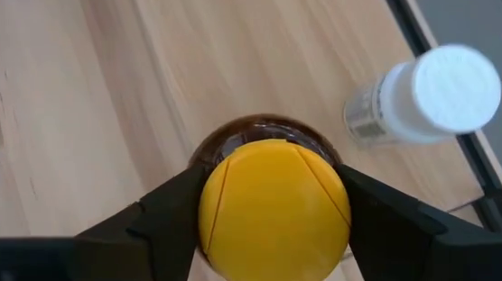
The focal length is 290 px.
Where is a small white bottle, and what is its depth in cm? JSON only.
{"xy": [432, 102], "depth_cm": 13.8}
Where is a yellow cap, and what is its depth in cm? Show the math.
Position in the image: (275, 210)
Edge pixels: (199, 212), (349, 212)
Size in pixels = 349 - 199 = 150 px
Physical size ~ 4.3 cm
Depth = focal length * physical size / size in pixels = 290 * 4.3 / 150 = 8.3 cm
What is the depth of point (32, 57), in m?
0.289
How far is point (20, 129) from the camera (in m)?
0.280
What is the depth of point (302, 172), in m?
0.082
